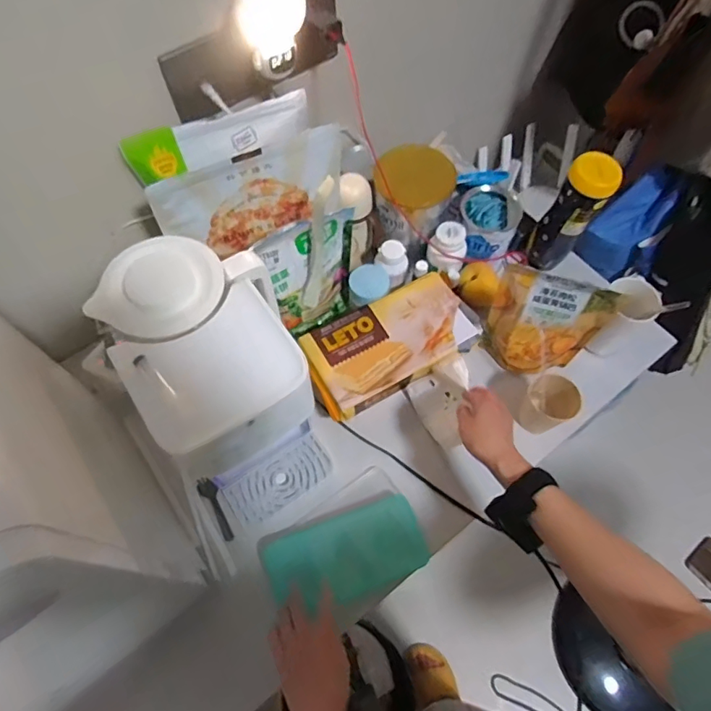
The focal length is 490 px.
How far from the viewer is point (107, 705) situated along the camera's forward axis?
0.59 metres

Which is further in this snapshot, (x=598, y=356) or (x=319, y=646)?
(x=598, y=356)

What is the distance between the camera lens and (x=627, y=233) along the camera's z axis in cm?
98.0

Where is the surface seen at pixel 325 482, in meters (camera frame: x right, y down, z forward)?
(-0.042, 0.183, 0.690)

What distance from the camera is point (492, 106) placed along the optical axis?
41.84 inches

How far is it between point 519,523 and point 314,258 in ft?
1.43

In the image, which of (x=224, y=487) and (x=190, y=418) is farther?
(x=224, y=487)

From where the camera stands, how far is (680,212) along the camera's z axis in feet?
3.03

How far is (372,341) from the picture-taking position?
0.75m

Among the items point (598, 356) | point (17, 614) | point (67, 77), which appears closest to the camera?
point (17, 614)

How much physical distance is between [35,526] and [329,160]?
55.8 centimetres

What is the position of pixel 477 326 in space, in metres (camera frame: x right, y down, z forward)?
(0.193, -0.044, 0.771)

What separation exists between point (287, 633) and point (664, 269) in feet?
3.12

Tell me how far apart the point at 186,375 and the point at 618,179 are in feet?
2.06

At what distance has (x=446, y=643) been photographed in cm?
117.6

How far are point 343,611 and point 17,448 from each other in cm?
44.1

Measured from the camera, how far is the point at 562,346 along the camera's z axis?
73.6cm

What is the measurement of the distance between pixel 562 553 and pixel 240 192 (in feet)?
1.89

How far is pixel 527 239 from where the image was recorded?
87.0cm

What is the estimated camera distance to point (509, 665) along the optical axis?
1142mm

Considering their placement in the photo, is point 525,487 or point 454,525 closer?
point 525,487

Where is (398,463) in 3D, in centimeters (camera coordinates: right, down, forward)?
(6.4, 15.9, 71.0)

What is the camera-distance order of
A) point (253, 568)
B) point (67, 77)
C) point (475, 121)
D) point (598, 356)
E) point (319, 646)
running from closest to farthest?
point (319, 646) < point (253, 568) < point (598, 356) < point (67, 77) < point (475, 121)
